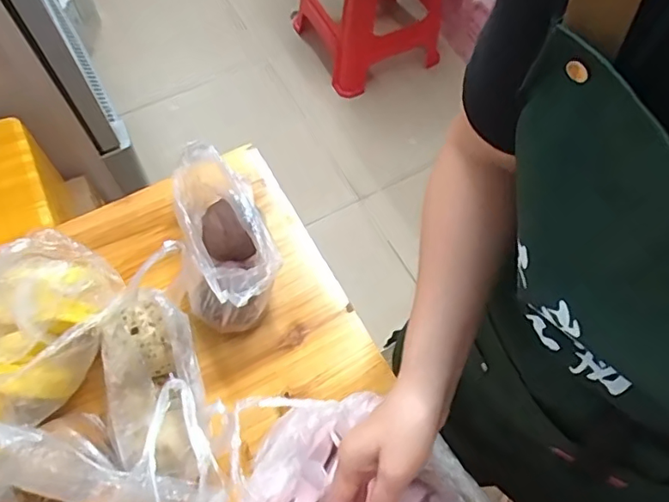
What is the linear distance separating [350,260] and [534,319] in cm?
117.5

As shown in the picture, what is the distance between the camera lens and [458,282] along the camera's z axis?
0.416 meters

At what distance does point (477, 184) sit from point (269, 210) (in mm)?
342

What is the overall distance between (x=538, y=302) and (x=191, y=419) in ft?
0.905

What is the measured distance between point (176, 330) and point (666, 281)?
409 millimetres

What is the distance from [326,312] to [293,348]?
6.0 cm

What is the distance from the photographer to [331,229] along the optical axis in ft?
5.062

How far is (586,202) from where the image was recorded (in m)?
0.283

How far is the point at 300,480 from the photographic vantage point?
48.3 cm

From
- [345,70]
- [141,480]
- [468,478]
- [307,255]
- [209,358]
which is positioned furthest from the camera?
[345,70]

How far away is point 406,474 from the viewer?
0.390 meters

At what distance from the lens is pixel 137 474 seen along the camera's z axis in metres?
0.413

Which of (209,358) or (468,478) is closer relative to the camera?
(468,478)

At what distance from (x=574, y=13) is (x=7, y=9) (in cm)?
87.4

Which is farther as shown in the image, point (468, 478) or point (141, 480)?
point (468, 478)

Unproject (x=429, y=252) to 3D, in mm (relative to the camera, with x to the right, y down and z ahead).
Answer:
(74, 1, 420)

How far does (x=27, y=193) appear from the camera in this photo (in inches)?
34.28

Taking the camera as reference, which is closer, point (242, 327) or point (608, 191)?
point (608, 191)

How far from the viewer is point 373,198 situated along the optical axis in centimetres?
157.9

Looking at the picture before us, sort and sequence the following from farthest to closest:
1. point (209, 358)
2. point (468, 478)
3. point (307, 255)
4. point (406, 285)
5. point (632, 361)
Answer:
point (406, 285) → point (307, 255) → point (209, 358) → point (468, 478) → point (632, 361)

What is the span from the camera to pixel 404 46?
1.672m

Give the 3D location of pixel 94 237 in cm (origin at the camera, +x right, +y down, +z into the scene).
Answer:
(-29.5, -1.6, 66.0)

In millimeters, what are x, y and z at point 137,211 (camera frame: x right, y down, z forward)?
(-250, -51, 683)
